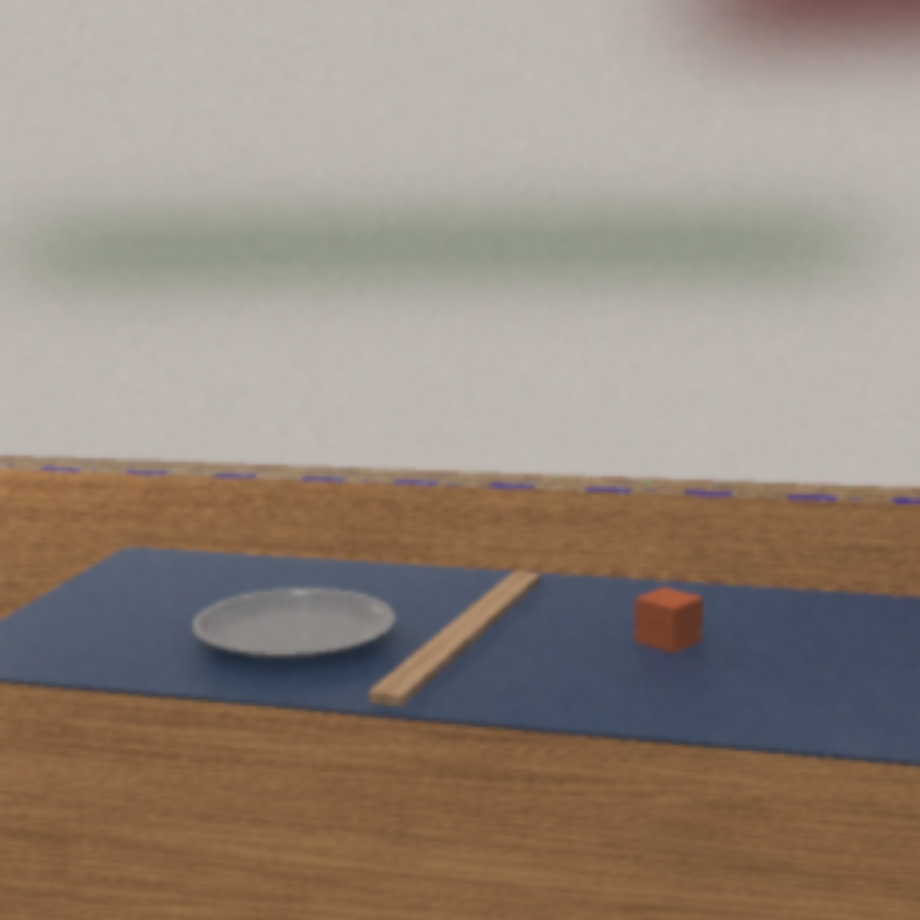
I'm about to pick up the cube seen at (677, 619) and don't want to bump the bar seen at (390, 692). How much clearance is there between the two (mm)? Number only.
101
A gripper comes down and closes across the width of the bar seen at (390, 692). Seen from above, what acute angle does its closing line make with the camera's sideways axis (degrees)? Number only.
21
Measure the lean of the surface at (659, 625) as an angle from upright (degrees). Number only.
0
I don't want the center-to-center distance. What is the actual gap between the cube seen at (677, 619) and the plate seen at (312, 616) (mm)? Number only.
161
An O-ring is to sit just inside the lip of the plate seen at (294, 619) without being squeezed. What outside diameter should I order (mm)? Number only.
128
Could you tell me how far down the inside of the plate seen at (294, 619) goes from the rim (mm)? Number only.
10
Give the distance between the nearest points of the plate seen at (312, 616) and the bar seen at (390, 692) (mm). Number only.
29
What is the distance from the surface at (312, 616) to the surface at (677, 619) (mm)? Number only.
254
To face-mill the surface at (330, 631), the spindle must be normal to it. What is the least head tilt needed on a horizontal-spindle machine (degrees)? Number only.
86
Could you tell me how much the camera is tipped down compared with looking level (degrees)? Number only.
12
